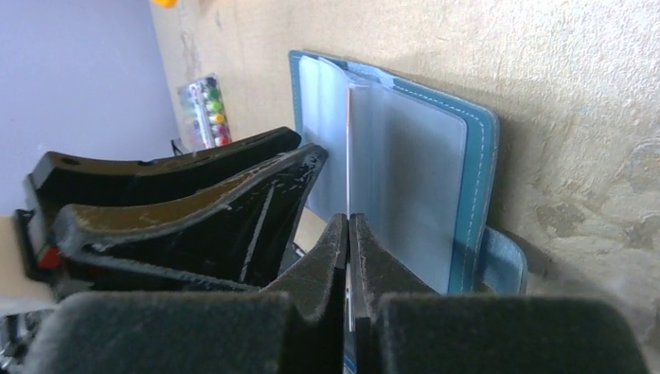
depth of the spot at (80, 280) 6 in
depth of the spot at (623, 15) 4 in
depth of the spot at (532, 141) 5 in
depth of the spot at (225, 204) 7 in
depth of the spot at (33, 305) 6 in
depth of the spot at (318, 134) 9 in
